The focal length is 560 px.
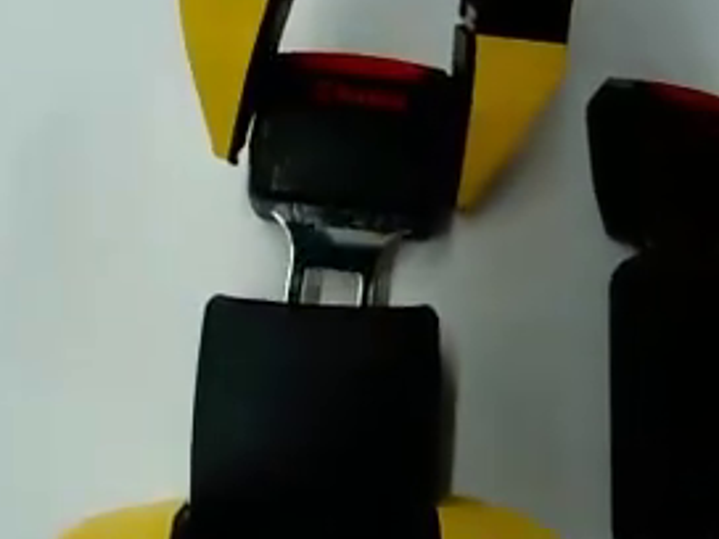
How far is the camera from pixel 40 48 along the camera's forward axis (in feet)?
0.569

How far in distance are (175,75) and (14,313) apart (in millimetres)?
94

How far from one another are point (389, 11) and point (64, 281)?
0.461 ft

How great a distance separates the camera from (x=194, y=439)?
10.3 cm

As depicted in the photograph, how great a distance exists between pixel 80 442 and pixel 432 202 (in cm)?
11.5

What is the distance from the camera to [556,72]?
0.389 feet

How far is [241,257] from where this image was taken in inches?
6.06

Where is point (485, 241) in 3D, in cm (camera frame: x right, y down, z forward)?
(3.6, -0.8, 15.8)

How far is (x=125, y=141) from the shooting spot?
0.163m

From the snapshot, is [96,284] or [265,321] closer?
[265,321]

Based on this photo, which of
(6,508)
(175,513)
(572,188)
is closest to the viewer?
(175,513)

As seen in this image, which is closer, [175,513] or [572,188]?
[175,513]

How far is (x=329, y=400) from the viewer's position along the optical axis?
0.349 feet

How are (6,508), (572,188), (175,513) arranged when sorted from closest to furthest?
(175,513) < (6,508) < (572,188)

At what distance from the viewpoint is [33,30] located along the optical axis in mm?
176

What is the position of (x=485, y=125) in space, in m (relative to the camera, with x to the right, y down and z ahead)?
(0.030, -0.034, 0.128)

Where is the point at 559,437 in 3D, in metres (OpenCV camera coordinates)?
(0.055, 0.046, 0.143)

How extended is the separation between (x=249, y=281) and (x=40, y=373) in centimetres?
6.8

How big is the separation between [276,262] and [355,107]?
48mm

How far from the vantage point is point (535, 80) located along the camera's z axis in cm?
12.0

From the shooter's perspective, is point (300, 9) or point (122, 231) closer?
point (122, 231)

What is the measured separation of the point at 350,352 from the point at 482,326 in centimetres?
5.5

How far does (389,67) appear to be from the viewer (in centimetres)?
13.7
